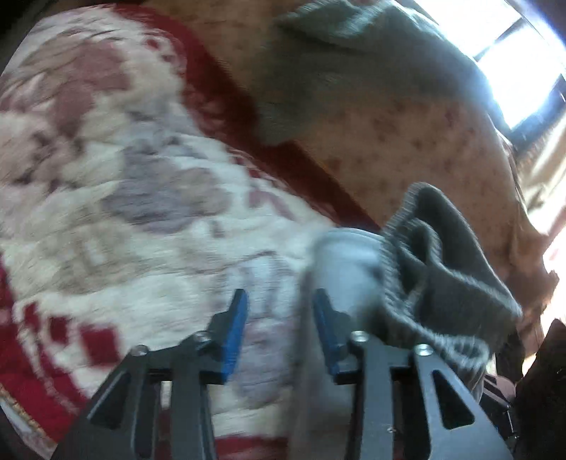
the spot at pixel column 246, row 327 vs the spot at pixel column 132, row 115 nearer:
spot at pixel column 246, row 327
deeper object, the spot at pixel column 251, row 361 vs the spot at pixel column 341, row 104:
spot at pixel column 341, row 104
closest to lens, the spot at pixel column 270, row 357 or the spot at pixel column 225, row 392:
spot at pixel column 225, row 392
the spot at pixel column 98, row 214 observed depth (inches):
5
